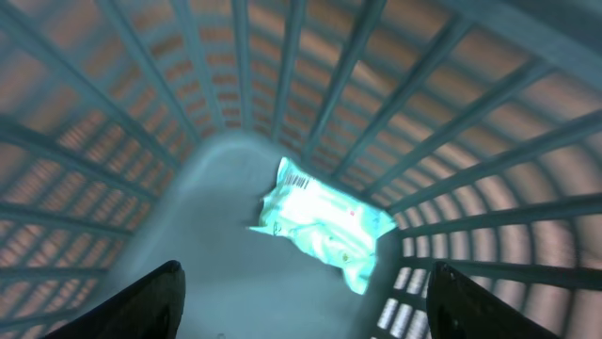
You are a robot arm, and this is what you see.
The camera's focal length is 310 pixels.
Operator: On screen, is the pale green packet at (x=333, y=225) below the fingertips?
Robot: no
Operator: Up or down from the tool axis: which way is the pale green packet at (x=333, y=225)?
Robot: down
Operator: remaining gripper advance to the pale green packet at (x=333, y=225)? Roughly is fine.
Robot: roughly 15 centimetres
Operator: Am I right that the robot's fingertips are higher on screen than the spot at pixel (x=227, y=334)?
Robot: yes
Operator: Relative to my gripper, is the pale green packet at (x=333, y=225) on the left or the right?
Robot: right
